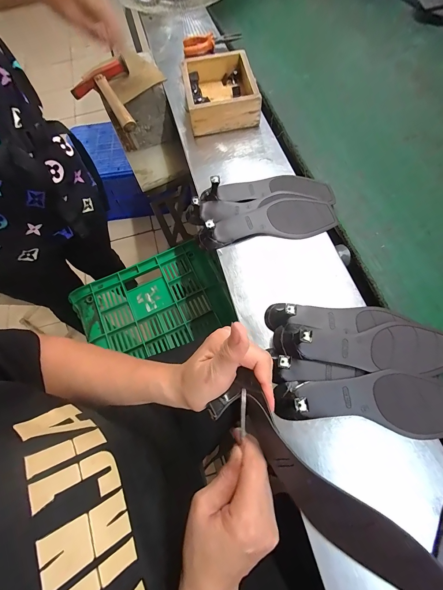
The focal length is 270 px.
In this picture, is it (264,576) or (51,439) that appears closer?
(51,439)

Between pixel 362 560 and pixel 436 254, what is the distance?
0.461 metres

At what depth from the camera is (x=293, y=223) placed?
1.610 ft

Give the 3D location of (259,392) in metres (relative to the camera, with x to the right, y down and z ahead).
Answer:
(0.034, 0.086, 0.238)

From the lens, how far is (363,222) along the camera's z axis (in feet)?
1.658

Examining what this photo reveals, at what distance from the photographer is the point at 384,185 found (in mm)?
540

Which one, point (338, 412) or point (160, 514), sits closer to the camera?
point (160, 514)

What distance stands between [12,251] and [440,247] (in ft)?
2.592

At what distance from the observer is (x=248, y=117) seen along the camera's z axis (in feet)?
1.922

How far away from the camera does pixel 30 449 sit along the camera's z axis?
179mm

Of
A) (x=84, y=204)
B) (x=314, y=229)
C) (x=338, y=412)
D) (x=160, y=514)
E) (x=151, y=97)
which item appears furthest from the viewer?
(x=151, y=97)

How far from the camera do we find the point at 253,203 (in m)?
0.505

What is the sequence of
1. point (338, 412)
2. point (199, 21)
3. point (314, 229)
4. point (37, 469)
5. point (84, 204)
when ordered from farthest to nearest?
1. point (199, 21)
2. point (84, 204)
3. point (314, 229)
4. point (338, 412)
5. point (37, 469)

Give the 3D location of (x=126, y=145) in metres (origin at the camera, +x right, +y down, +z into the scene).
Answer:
(-0.266, -0.420, 0.762)

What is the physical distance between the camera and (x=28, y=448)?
0.178 m

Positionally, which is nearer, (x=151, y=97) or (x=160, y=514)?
(x=160, y=514)

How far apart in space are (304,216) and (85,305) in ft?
1.923

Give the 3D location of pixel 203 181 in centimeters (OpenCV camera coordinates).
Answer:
(-3.7, -23.0, 55.1)

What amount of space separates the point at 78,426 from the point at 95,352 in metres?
0.112

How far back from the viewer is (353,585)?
0.302 meters

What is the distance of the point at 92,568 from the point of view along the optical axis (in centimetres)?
17.8

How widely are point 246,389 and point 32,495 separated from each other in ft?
0.538

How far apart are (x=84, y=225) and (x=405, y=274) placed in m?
0.630
